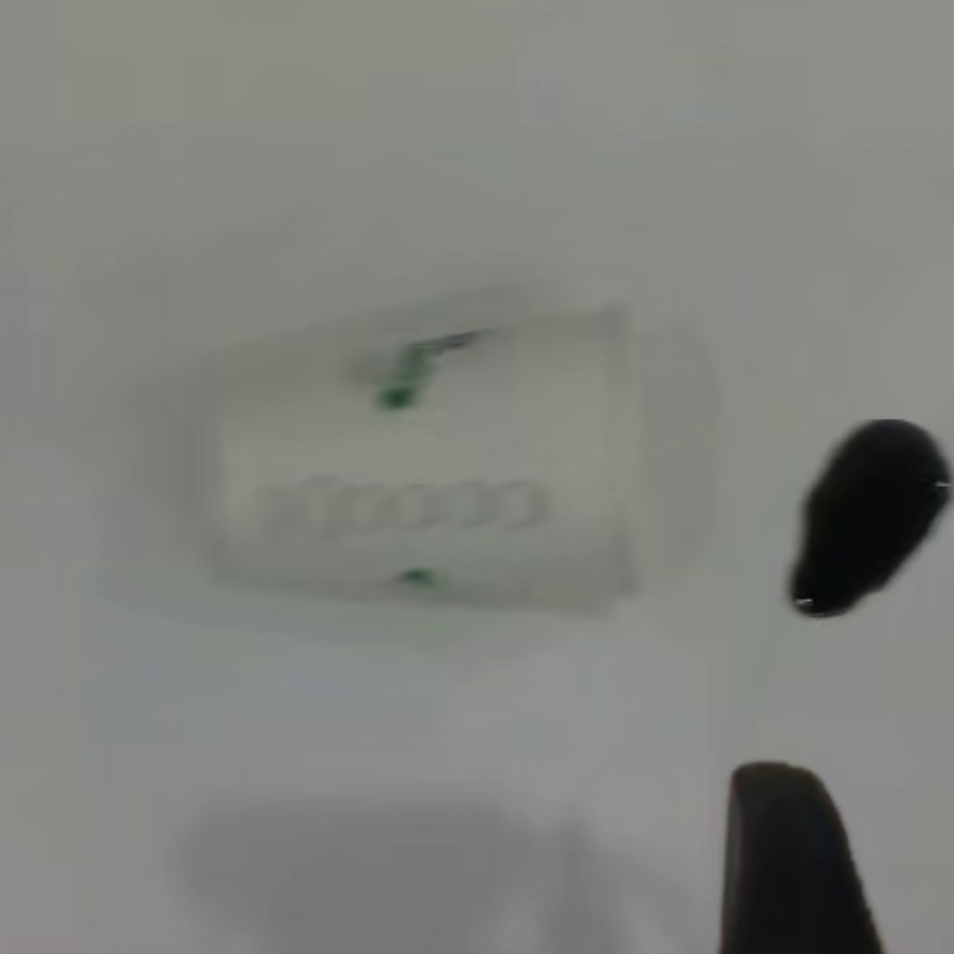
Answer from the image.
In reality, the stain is 3.8 centimeters wide.
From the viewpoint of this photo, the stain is 46.0 centimeters away.
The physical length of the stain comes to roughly 7.5 centimeters.
